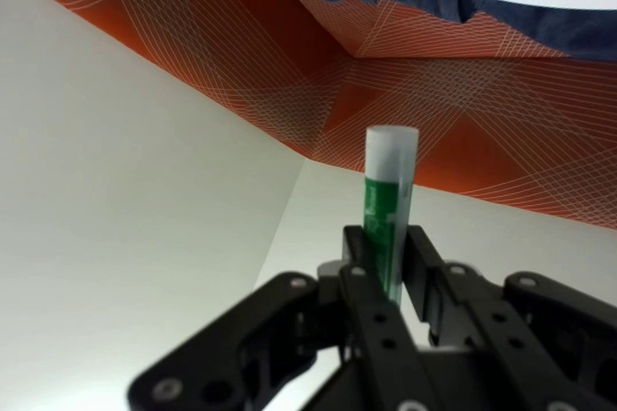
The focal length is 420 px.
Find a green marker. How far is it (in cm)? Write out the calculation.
Pixel: (383, 205)
Endpoints: (363, 212), (408, 216)
Apparent span = √((408 - 363)² + (216 - 212)²) = 45 px
Physical span ≈ 1.6 cm
Depth = focal length × physical span / apparent span = 420 × 1.6 / 45 = 14.9 cm
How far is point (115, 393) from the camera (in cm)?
133.0
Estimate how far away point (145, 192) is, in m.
1.183
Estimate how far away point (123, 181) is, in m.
1.126
